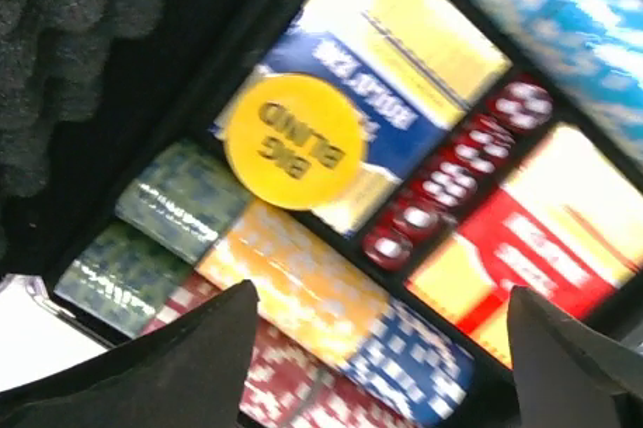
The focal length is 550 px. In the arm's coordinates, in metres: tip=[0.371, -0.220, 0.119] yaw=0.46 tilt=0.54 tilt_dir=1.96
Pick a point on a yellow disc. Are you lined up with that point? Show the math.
Yellow disc: at (294, 142)
Spot straight below the gripper: (381, 217)
Offset right in the image ≈ -0.031 m
Offset up in the image ≈ 0.031 m
Image right, in the arm's axes = (cos(yaw), sin(yaw)) = (cos(0.46), sin(0.46)) = (0.896, 0.444)
Image up, in the arm's axes = (-sin(yaw), cos(yaw)) = (-0.444, 0.896)
Move = offset right * image right + offset up * image up = -0.031 * (0.896, 0.444) + 0.031 * (-0.444, 0.896) = (-0.042, 0.014) m
Target = tip + move = (0.371, -0.220) + (-0.042, 0.014) = (0.329, -0.206) m
Length of the move = sqrt((-0.042)^2 + 0.014^2) = 0.044 m
Lined up (within 0.02 m)? 0.044 >= 0.02, so no
